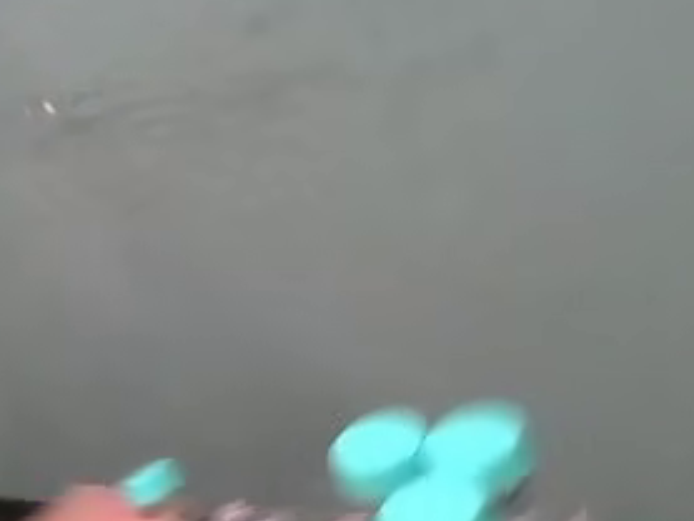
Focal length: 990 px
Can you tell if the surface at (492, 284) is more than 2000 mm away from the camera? No.
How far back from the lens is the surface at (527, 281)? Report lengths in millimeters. Depth: 798 mm.
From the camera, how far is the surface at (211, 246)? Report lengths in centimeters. The surface at (211, 246) sits about 89 cm away.
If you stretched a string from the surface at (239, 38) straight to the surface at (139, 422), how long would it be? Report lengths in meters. My estimate is 0.53 m.
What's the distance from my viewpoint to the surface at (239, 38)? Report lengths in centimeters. Its depth is about 74 cm.
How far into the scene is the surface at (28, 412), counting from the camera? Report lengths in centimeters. I'd say 118 cm.
